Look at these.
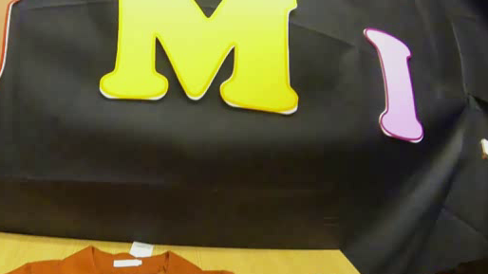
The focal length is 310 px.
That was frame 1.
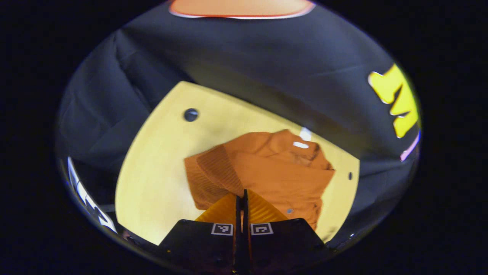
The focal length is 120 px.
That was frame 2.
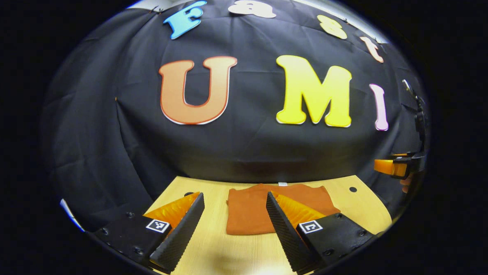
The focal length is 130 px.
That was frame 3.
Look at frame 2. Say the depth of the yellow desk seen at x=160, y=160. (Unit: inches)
11.6 in
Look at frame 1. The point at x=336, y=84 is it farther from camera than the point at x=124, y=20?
yes
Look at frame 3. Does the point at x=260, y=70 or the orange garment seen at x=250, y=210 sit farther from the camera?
the orange garment seen at x=250, y=210
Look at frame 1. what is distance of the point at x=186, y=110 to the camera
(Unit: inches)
19.9 in
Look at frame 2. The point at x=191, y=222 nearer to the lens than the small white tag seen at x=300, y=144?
yes
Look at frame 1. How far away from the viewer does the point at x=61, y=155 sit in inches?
17.7 in
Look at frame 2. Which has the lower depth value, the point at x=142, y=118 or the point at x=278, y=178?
the point at x=278, y=178
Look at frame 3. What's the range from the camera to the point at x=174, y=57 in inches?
10.0 in
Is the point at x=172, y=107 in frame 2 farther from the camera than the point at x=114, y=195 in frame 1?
no
